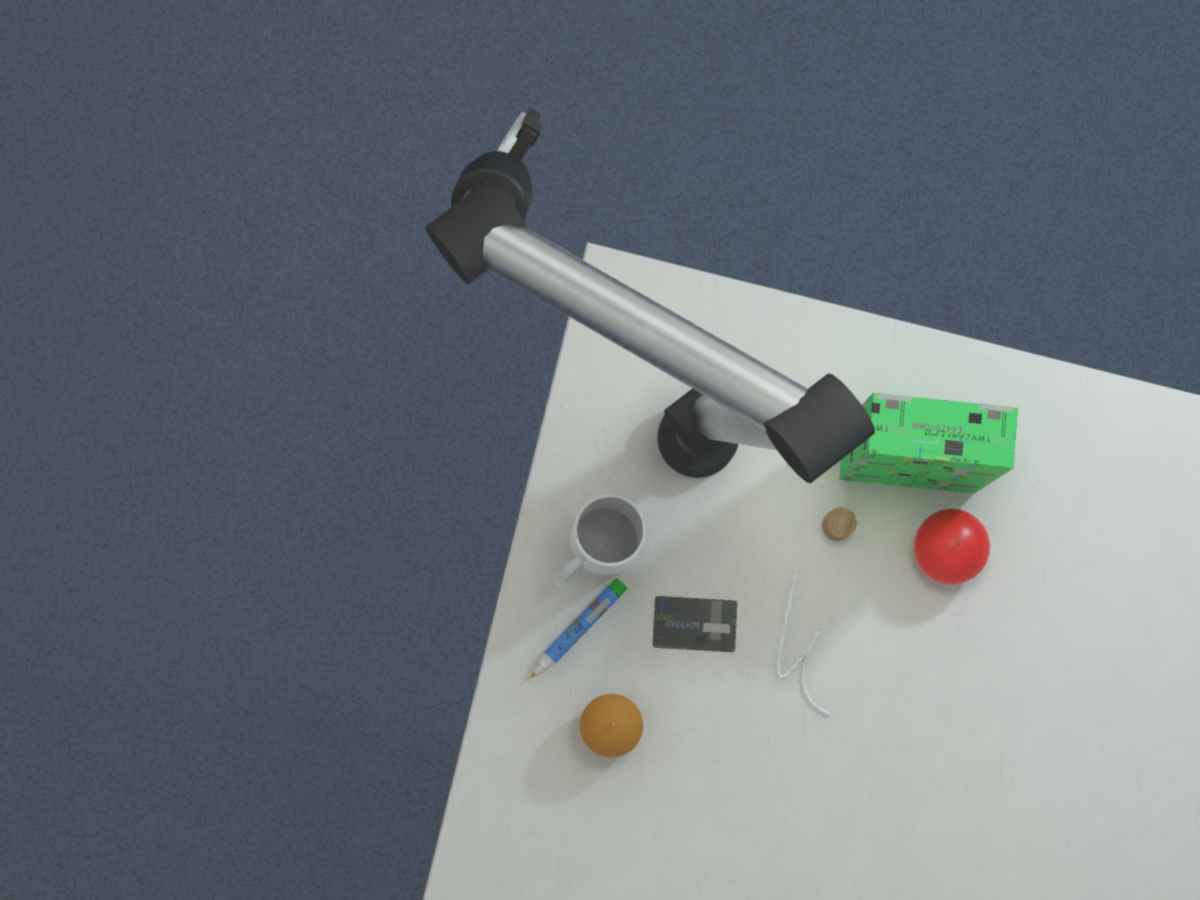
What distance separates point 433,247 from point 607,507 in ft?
3.417

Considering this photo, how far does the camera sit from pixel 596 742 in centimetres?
284.1

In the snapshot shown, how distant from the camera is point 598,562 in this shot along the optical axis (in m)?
2.810

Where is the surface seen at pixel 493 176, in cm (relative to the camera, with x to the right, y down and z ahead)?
(-9.6, -24.6, 252.8)

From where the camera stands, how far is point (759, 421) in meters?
2.353

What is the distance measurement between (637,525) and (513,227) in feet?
1.711

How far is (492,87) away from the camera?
390.1 cm

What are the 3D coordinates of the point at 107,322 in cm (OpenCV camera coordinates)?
(-67.2, -17.4, 383.4)

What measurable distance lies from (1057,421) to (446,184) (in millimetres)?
1202

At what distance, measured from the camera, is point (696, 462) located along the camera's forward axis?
9.514 ft

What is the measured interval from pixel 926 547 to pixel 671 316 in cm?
59.4

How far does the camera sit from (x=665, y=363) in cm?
238.5

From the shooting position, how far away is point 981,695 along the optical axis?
2.917 meters

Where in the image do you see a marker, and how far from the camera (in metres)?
[581, 625], 2.891 metres

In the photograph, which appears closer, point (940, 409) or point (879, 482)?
point (940, 409)

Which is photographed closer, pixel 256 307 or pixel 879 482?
pixel 879 482

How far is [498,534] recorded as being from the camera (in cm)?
382.1

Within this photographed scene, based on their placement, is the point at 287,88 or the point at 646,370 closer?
the point at 646,370
